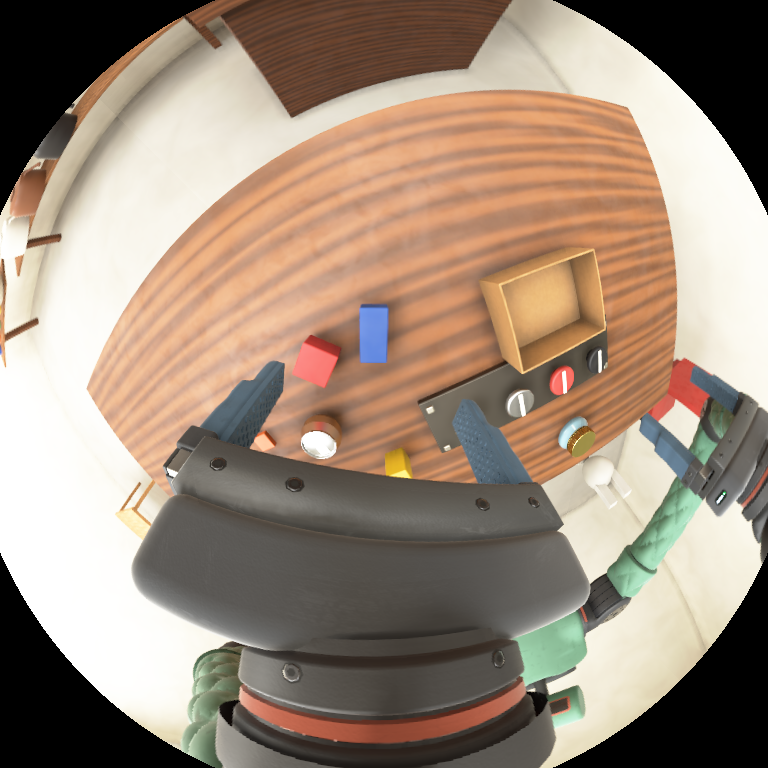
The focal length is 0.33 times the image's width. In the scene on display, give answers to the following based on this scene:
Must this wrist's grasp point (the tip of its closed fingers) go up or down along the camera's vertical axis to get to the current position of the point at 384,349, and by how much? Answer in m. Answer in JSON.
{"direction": "up", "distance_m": 0.044}

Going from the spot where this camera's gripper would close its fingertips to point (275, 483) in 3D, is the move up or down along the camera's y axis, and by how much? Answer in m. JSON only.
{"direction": "down", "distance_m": 0.017}

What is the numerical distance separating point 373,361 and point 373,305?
6.2 cm

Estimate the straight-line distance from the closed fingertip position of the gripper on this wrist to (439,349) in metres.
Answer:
0.18

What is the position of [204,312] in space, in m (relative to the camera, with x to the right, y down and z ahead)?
(-0.236, -0.094, 0.265)

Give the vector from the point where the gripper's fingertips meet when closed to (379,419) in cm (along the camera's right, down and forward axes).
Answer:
(0.0, 4.2, 19.5)

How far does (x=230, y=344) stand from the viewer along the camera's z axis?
0.945ft

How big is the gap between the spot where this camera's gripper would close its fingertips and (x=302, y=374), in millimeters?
151

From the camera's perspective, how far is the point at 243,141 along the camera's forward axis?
1.989 feet

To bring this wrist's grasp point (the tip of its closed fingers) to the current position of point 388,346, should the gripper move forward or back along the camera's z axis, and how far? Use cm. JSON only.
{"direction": "forward", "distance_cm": 14.8}

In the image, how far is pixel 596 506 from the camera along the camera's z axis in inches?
69.38

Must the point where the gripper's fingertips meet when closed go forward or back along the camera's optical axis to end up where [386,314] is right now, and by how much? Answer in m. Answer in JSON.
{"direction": "forward", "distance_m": 0.103}

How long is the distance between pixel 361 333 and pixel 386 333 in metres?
0.03

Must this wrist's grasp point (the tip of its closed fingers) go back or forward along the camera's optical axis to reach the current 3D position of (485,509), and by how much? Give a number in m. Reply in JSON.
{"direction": "back", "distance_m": 0.092}

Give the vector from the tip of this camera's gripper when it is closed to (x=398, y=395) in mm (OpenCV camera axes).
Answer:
(25, 8, 179)

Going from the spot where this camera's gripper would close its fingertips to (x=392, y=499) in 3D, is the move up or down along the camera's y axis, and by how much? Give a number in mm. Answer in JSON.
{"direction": "down", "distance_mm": 22}

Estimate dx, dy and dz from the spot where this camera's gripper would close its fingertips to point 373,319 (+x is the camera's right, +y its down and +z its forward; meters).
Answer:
(-0.005, -0.074, 0.105)

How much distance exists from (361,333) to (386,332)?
27mm

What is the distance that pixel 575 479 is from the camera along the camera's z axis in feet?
5.45

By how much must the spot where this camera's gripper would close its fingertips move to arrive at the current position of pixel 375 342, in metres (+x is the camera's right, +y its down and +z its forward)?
(-0.003, -0.051, 0.117)
